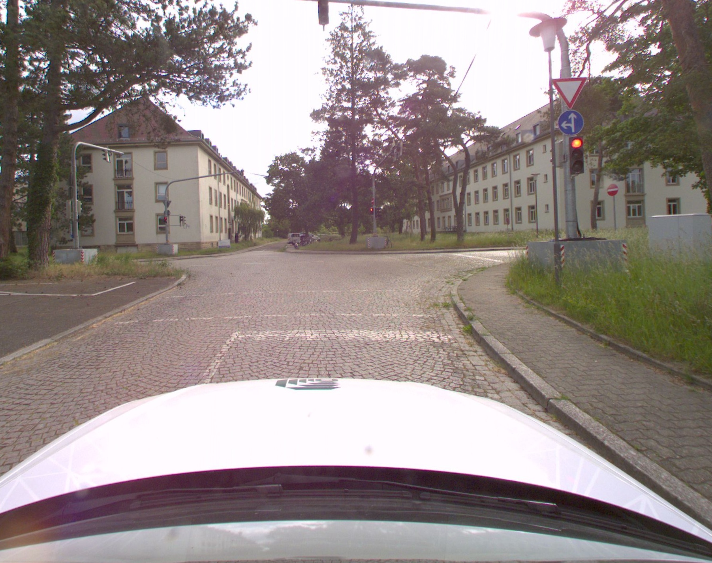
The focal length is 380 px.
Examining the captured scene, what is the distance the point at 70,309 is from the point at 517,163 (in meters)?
55.6

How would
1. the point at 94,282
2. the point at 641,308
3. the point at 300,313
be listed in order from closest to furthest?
the point at 641,308 → the point at 300,313 → the point at 94,282

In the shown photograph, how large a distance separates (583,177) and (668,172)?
2655 cm

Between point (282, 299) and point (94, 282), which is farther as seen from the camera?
point (94, 282)

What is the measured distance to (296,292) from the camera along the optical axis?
9.78m

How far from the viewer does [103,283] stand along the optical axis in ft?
38.6

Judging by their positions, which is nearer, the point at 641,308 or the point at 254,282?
the point at 641,308

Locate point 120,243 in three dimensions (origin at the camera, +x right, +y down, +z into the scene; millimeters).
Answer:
(-25850, -3912, 38587)

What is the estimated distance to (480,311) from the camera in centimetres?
724

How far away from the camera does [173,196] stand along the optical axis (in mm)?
38860

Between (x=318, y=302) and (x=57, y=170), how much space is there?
13.8m

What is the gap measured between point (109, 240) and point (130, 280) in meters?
32.8

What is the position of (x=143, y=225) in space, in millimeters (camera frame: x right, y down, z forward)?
(-23362, -5934, 38752)

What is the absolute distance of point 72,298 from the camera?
29.7ft

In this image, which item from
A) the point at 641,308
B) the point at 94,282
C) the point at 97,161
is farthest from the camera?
the point at 97,161

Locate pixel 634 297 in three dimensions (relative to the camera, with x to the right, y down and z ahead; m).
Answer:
(3.68, 0.16, 5.82)

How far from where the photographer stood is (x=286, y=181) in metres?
51.4

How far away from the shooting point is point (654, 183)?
46509 millimetres

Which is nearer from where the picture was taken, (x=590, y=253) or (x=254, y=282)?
(x=590, y=253)

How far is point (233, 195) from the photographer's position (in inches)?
2372

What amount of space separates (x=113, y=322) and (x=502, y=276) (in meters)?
10.7

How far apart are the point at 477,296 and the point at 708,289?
4173 millimetres

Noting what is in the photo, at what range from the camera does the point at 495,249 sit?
28.9 m
